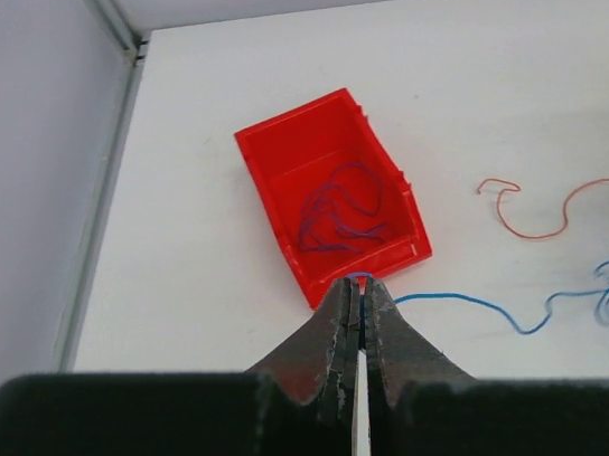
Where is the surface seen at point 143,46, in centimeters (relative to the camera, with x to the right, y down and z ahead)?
(-22.6, -25.9, 72.5)

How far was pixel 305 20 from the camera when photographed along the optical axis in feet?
2.173

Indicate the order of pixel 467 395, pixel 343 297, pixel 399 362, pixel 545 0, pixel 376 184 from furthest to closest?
pixel 545 0
pixel 376 184
pixel 343 297
pixel 399 362
pixel 467 395

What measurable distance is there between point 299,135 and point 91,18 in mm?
378

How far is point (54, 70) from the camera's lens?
59.8cm

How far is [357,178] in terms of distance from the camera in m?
0.507

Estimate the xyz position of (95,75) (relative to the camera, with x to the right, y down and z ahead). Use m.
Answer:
(-0.272, -0.201, 0.678)

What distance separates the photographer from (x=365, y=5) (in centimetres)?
65.3

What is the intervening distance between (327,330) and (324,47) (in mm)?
587

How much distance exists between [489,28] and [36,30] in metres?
0.527

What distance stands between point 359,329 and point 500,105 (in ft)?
1.632

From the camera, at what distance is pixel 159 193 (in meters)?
0.568

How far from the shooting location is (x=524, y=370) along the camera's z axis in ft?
1.269

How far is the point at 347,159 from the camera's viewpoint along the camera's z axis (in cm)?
51.9

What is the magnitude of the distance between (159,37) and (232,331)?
0.459 meters

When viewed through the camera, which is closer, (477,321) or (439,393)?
(439,393)

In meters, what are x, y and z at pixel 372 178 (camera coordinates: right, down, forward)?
(0.068, -0.049, 0.481)

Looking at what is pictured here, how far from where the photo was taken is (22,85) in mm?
548

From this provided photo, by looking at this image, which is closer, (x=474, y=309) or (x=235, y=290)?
(x=474, y=309)

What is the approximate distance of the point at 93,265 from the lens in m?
0.544

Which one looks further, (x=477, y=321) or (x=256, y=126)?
(x=256, y=126)

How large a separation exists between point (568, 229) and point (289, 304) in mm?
276

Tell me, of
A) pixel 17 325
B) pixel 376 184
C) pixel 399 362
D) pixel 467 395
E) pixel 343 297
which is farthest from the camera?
pixel 17 325
